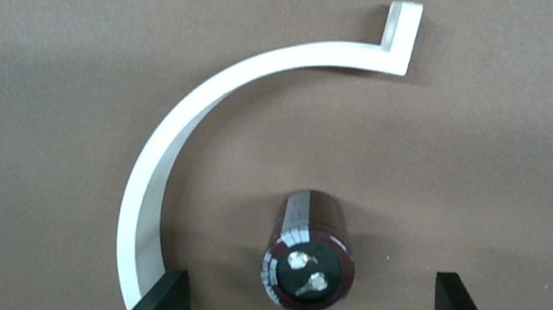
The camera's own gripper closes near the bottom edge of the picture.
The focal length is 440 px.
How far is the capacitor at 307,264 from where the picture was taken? 13 centimeters.
